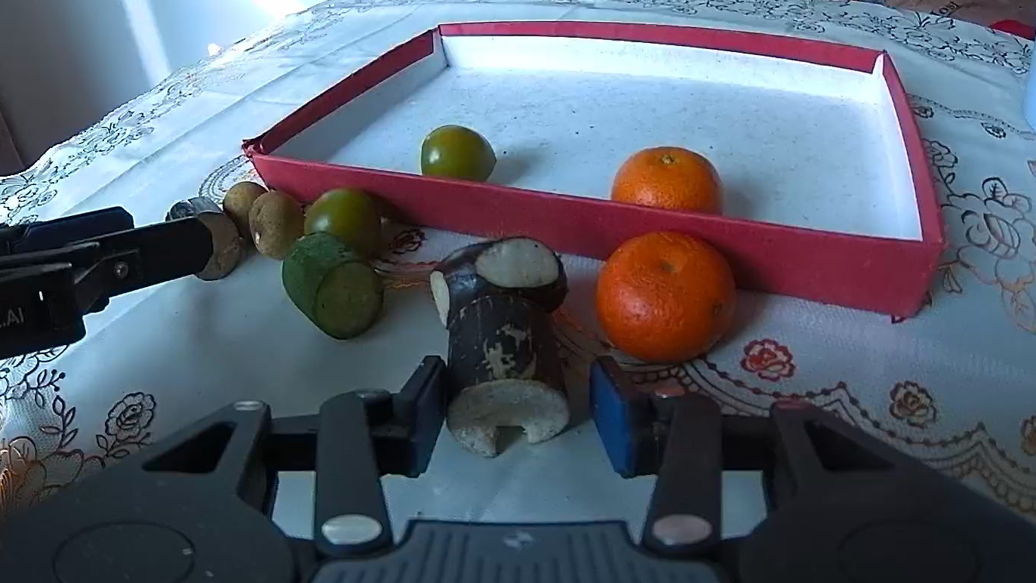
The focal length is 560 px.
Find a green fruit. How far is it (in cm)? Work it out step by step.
Location: (456, 153)
Endpoints: (422, 148), (495, 156)
Size in pixels = √((495 − 422)² + (156 − 148)²) = 73 px
Physical size ≈ 3.4 cm
Depth = focal length × physical size / size in pixels = 560 × 3.4 / 73 = 26.1 cm
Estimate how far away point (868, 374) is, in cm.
15.2
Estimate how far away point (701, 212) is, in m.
0.176
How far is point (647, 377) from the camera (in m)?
0.169
